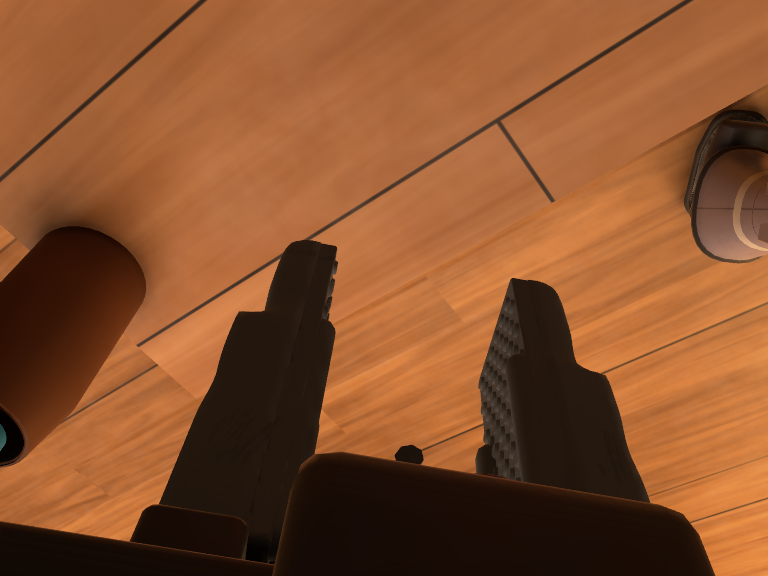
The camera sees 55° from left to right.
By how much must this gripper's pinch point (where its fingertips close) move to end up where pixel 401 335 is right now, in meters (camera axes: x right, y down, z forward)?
(0.030, 0.091, 1.338)

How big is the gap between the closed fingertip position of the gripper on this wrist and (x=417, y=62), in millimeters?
257

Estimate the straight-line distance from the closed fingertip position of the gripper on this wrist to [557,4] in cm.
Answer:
25.9

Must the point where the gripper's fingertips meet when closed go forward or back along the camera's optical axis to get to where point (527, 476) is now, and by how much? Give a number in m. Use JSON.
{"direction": "back", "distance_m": 0.053}

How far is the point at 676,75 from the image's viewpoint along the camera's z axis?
0.37 metres

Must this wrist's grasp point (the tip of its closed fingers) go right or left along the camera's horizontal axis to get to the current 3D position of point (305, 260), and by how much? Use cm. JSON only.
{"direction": "left", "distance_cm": 2.1}

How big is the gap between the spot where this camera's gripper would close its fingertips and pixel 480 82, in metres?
0.26

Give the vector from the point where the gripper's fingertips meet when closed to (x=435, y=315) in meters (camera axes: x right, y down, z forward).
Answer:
(0.096, 0.049, 1.299)

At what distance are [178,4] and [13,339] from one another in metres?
0.19

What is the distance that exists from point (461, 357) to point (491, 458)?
4.551ft

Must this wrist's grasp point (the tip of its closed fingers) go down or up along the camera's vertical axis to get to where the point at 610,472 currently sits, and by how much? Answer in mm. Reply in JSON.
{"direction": "down", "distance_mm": 20}

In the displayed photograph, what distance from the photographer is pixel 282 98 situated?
403mm

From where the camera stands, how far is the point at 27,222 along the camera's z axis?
1.544 ft

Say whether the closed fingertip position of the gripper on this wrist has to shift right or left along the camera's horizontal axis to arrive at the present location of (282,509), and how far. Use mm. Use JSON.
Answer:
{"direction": "left", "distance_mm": 19}

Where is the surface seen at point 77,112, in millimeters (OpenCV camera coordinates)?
(-176, -101, 422)

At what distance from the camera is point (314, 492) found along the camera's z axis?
0.05m

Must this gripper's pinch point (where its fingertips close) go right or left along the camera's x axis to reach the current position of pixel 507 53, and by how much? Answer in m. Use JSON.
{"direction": "right", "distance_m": 0.057}

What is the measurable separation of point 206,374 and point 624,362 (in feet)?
3.69

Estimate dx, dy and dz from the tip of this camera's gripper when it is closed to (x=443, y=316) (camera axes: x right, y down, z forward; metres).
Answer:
(0.112, 0.051, 1.298)

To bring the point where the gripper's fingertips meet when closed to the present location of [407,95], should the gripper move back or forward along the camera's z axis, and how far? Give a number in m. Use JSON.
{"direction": "forward", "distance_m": 0.236}
